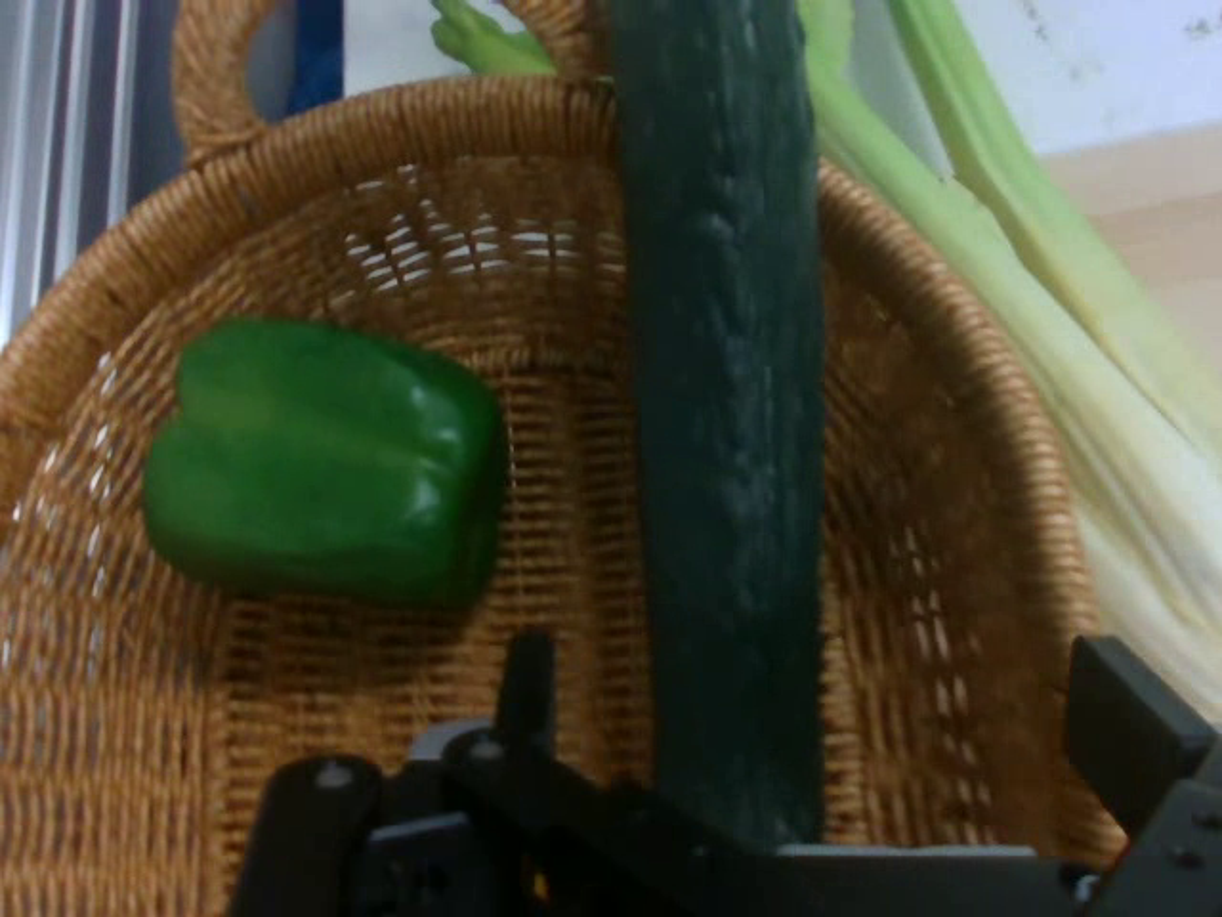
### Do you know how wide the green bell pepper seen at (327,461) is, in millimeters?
84 mm.

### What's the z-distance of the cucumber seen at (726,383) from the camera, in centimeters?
23.1 cm.

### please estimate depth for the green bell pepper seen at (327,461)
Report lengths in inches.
10.5 in.

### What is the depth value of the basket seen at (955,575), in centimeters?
26.4 cm.

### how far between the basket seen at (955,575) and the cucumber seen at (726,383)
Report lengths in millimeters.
77 mm.

